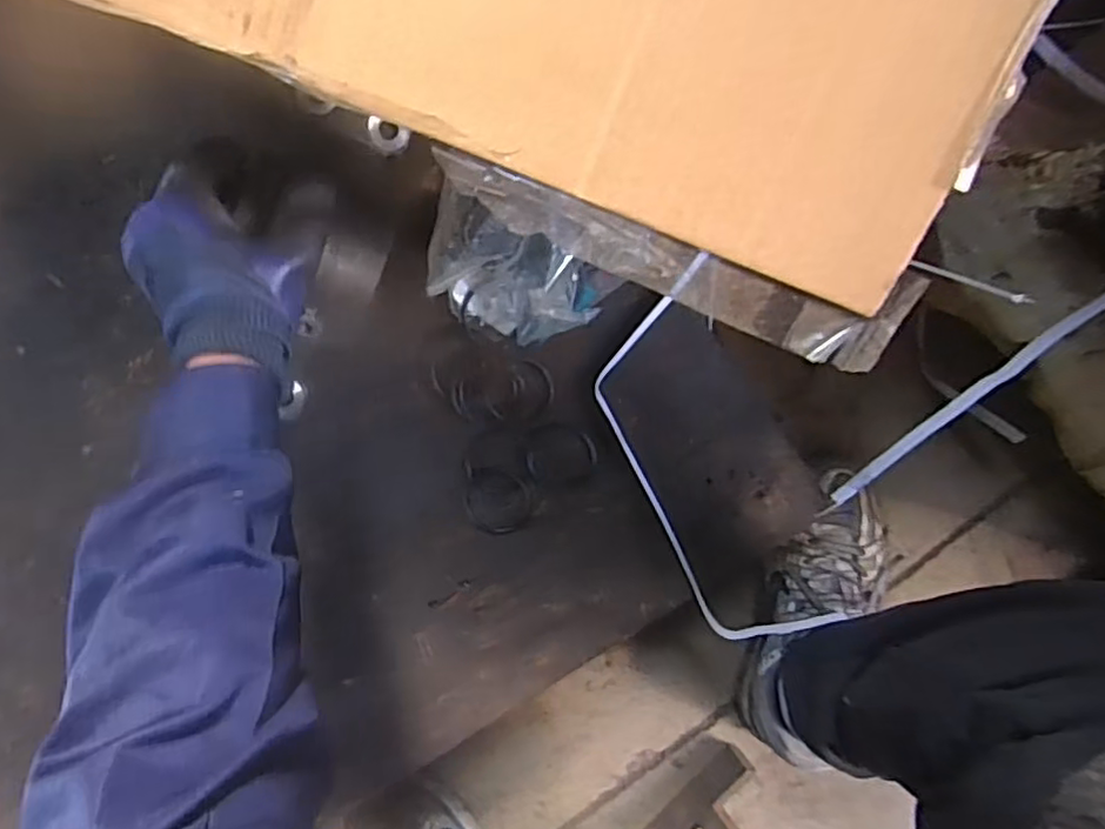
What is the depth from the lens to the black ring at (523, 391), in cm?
53.1
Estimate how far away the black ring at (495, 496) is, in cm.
54.2
